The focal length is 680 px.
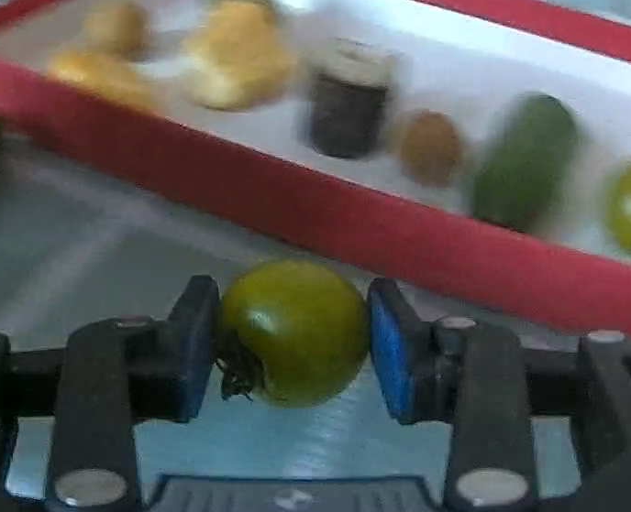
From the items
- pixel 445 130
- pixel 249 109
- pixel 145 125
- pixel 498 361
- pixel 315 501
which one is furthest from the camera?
pixel 249 109

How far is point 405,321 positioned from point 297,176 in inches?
3.65

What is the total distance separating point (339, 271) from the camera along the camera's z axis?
21.3cm

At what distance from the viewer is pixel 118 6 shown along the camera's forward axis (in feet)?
0.918

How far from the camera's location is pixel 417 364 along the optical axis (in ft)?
0.330

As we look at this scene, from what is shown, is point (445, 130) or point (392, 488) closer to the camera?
point (392, 488)

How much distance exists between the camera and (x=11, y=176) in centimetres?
22.8

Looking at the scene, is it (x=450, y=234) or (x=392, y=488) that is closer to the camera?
(x=392, y=488)

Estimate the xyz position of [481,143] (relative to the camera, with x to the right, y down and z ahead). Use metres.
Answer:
(0.069, -0.045, 0.273)

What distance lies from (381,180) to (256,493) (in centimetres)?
19.6

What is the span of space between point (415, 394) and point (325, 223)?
0.111 metres

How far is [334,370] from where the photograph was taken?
132 millimetres

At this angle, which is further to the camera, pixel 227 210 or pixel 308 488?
pixel 227 210

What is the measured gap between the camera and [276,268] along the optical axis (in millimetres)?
136

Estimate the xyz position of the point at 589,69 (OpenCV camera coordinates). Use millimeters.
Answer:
(142, -91, 323)

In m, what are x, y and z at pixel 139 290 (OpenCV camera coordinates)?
(-0.052, 0.011, 0.200)

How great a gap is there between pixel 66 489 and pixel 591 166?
259mm

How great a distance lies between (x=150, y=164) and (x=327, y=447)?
0.110 m

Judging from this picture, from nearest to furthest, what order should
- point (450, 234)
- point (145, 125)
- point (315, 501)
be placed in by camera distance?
point (315, 501) < point (450, 234) < point (145, 125)

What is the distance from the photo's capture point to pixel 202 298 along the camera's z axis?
4.64 inches

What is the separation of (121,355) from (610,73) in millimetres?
311

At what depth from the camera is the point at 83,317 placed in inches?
7.44

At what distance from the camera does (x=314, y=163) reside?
0.254 m
